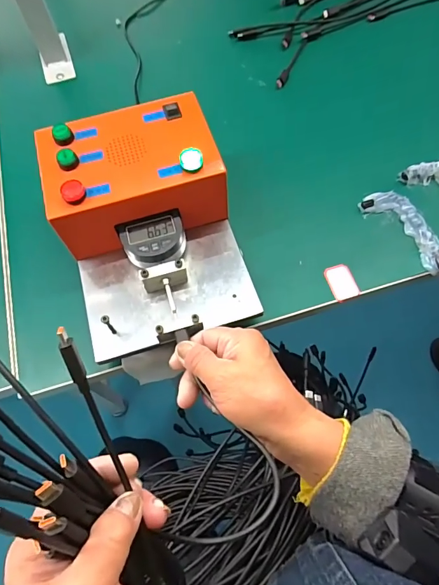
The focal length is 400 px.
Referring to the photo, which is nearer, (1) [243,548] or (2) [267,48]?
(1) [243,548]

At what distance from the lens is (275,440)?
267mm

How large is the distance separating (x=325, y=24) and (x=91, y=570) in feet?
2.145

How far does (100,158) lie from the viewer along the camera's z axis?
345 millimetres

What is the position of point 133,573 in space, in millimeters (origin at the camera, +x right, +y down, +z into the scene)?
(-49, 160, 225)

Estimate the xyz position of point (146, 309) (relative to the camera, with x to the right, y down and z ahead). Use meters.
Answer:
(-0.065, 0.015, 0.351)

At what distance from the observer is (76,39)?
0.570 metres

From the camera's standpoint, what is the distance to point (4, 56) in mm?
560

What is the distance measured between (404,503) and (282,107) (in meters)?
0.428

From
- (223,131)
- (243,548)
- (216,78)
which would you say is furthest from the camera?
(216,78)

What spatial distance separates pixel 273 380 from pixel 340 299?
138 millimetres

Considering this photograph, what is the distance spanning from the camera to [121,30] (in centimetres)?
57.3

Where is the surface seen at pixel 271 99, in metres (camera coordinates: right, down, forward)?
(0.065, -0.238, 0.488)

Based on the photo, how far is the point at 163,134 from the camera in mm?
352

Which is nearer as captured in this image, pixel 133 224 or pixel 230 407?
pixel 230 407

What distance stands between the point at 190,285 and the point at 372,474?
0.205 metres

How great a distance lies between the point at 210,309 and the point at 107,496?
0.173 meters

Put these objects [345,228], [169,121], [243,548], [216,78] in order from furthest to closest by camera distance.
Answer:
1. [216,78]
2. [345,228]
3. [169,121]
4. [243,548]

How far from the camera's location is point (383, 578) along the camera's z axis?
0.683 feet

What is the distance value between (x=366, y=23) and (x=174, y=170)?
0.432 meters

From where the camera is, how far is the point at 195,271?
365 mm

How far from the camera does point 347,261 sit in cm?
40.5

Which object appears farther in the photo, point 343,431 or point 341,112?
point 341,112
